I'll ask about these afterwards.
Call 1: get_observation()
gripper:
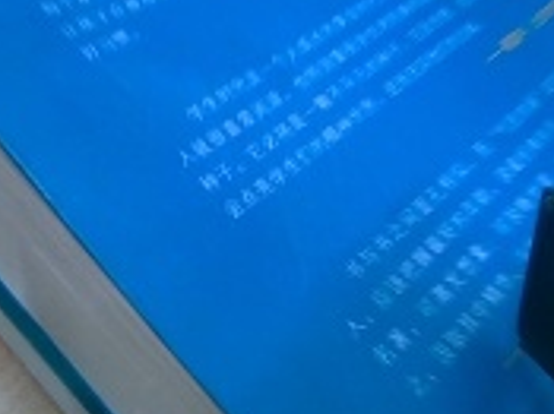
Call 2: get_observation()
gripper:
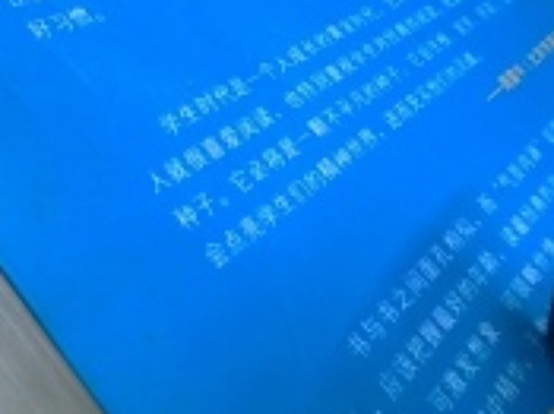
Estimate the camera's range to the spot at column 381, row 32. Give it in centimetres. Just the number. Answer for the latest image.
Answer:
12.8
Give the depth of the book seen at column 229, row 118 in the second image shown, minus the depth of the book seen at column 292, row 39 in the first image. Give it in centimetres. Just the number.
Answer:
-3.9
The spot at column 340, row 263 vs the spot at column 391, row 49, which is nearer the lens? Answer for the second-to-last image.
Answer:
spot at column 340, row 263
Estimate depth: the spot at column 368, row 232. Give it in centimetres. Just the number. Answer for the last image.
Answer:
9.8
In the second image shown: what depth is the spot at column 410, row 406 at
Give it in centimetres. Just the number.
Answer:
9.1
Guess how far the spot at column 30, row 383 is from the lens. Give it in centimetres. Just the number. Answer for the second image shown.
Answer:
7.0
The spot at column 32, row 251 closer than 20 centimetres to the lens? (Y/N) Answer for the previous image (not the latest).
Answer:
Y
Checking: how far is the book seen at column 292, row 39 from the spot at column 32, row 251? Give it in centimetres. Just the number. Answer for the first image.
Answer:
6.5
